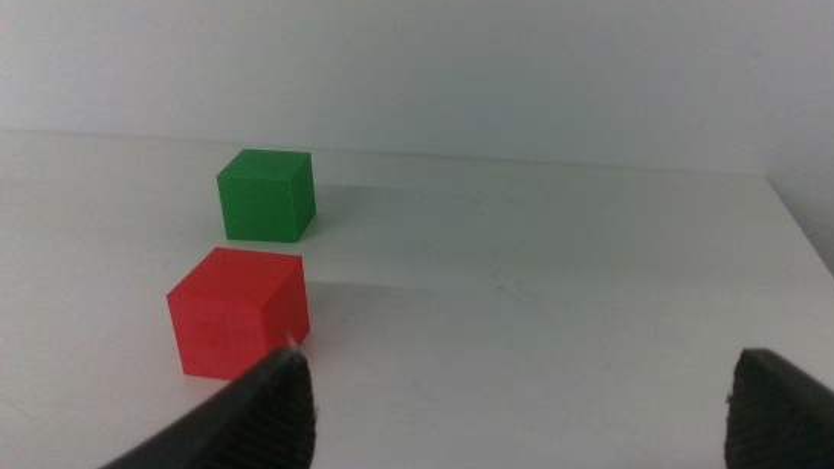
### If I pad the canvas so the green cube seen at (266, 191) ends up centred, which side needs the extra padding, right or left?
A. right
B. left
B. left

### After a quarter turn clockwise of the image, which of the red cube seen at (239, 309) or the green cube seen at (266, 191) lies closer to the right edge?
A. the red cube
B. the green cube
B. the green cube

